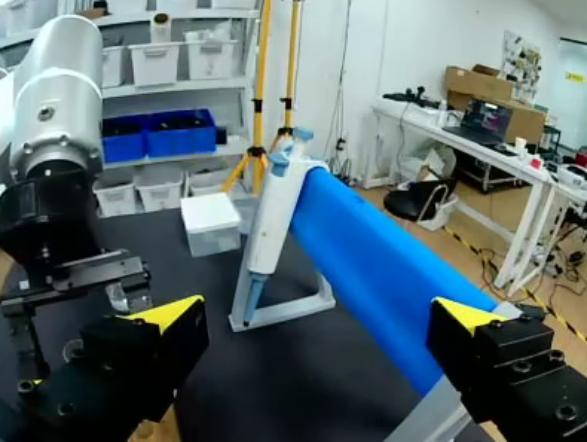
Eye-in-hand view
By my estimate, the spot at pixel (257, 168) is 190cm from the camera.
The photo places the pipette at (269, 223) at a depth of 28cm.
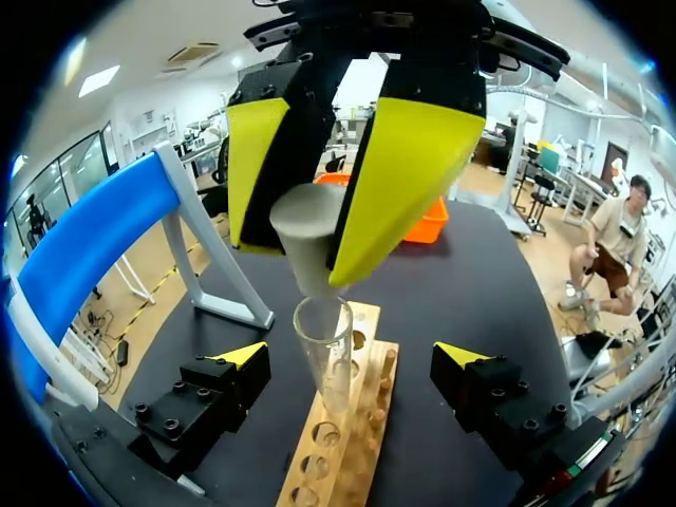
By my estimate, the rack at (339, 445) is 13cm from the camera.
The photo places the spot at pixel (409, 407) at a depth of 22cm.
